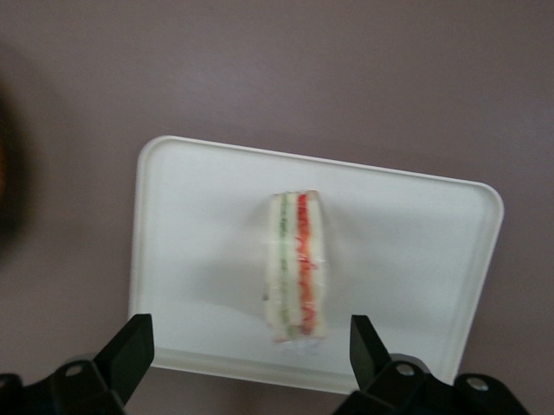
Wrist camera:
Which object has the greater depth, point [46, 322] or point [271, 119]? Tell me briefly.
When point [46, 322] and point [271, 119] are compared by camera distance, the farther is point [46, 322].
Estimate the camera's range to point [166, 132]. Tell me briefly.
Looking through the camera, point [166, 132] is about 34.5 centimetres away.
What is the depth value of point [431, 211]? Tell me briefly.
The distance between the lens and point [431, 211] is 35.4 centimetres.
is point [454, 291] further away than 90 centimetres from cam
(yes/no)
no
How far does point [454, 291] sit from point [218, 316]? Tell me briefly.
Point [218, 316] and point [454, 291] are 26.6 centimetres apart.
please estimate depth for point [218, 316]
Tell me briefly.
Point [218, 316] has a depth from the camera of 38.3 centimetres.
